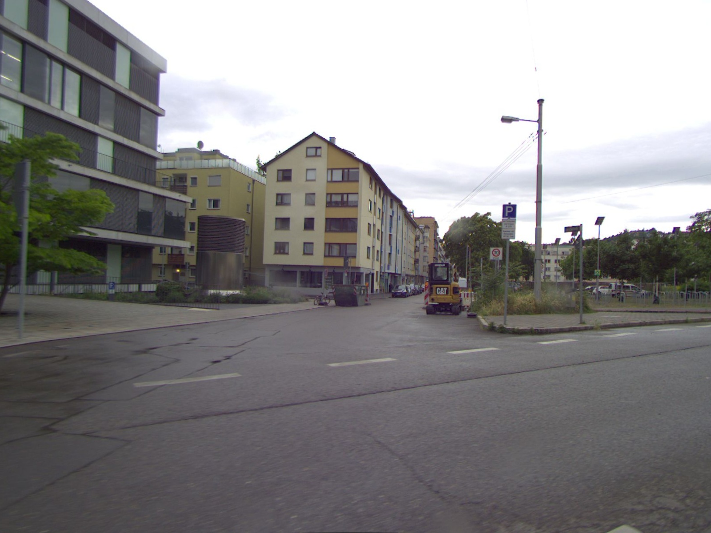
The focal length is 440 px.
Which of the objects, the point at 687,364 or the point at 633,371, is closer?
the point at 633,371

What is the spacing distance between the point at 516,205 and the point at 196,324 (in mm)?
10440

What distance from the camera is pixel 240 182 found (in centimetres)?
5638

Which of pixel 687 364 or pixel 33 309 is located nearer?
pixel 687 364

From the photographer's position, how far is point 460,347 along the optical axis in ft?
30.7

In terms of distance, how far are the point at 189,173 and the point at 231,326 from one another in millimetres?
47255

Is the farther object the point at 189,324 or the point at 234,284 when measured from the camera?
the point at 234,284

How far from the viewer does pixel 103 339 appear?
31.0 ft

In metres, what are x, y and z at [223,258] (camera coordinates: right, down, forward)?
(-9.18, -0.54, 30.46)

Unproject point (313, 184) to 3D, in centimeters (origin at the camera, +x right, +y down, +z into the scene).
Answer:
(-493, -910, 5055)

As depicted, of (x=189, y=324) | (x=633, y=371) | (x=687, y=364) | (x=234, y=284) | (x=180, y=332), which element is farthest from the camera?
(x=234, y=284)

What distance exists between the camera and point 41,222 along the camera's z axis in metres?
13.2

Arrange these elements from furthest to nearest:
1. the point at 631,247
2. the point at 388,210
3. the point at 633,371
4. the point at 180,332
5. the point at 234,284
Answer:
the point at 388,210, the point at 631,247, the point at 234,284, the point at 180,332, the point at 633,371

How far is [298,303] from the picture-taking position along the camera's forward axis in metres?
26.0

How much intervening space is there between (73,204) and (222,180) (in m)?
41.6

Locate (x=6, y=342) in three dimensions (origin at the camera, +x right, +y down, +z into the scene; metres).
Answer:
(-6.77, 1.41, 8.45)

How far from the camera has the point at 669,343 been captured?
398 inches

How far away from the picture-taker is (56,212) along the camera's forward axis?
14606 mm

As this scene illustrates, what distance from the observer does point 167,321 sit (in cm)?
1332

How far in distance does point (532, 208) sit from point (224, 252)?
20124mm

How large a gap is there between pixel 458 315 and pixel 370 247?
39.9 metres

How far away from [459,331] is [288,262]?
41156mm

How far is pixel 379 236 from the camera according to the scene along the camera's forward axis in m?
63.4
